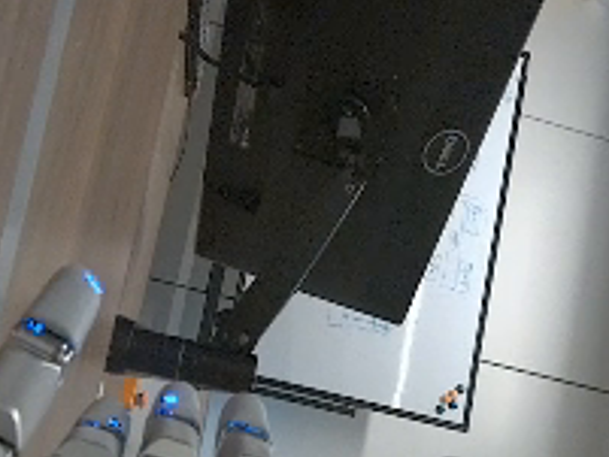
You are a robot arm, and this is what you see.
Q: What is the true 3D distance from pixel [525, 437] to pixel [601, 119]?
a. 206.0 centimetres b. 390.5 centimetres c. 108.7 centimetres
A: c
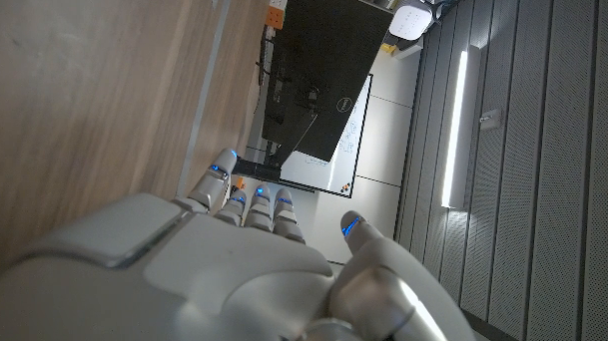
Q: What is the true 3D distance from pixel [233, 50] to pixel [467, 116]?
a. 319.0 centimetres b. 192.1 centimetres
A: b
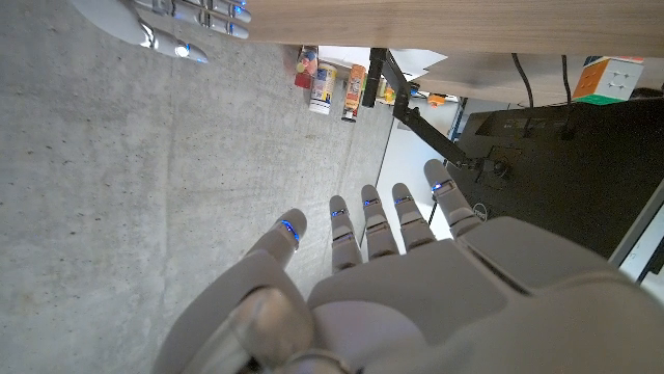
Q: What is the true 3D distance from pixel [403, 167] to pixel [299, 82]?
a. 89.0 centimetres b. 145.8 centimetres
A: b
